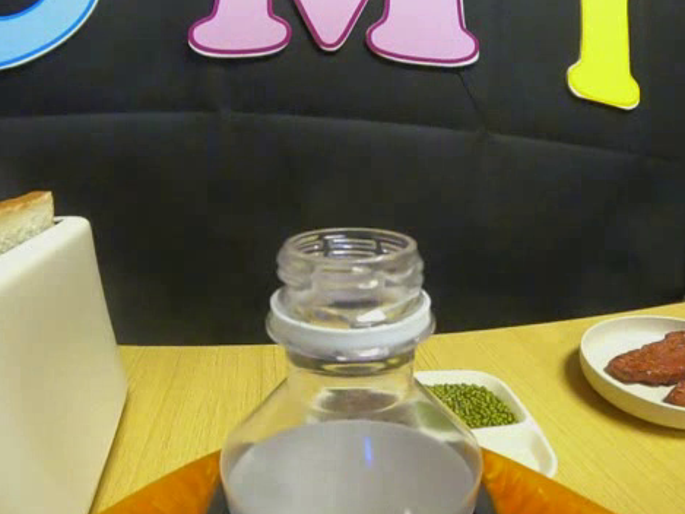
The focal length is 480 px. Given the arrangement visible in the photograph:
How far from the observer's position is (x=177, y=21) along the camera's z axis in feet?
1.410

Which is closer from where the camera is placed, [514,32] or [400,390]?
[400,390]

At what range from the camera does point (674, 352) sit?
0.368 meters

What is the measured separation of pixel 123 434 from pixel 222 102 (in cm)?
37.1

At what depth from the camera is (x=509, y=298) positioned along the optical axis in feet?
2.059

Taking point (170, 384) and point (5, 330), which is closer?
point (5, 330)

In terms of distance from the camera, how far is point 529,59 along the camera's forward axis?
0.545m

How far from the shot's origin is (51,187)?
1.444 ft

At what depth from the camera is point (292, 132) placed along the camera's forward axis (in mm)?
491

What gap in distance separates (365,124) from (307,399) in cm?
45.9

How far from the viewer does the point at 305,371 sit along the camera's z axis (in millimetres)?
96

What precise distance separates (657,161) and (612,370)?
0.507 metres

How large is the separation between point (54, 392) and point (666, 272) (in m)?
0.916

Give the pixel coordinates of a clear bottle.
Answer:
(348,400)

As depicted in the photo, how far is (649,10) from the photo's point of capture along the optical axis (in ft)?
1.938

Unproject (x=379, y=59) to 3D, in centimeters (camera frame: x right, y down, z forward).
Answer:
(3.9, -25.5, 49.4)

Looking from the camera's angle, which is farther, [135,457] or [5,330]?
[135,457]

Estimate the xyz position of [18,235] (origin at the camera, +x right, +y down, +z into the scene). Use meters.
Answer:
(-0.181, -0.014, 0.223)
